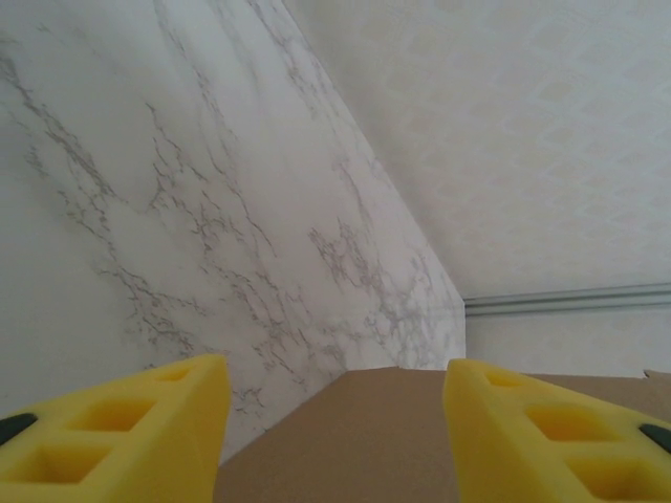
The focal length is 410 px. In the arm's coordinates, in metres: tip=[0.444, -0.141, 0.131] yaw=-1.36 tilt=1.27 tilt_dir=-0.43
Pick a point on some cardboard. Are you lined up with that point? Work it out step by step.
Cardboard: pixel (367, 442)
Going straight down, the gripper lands at: (47, 381)
Error right in the image ≈ 0.120 m
Error up in the image ≈ -0.025 m
Image right, in the arm's axes = (cos(yaw), sin(yaw)) = (cos(-1.36), sin(-1.36)) = (0.209, -0.978)
Image up, in the arm's axes = (-sin(yaw), cos(yaw)) = (0.978, 0.209)
Move = error right × image right + error up × image up = 0.120 × (0.209, -0.978) + (-0.025) × (0.978, 0.209) = (0.001, -0.123) m
Goal = tip + move = (0.444, -0.141) + (0.001, -0.123) = (0.445, -0.264) m
Length of the move = √(0.001² + (-0.123)²) = 0.123 m
Lined up (within 0.02 m)? 0.123 ≥ 0.02, so no
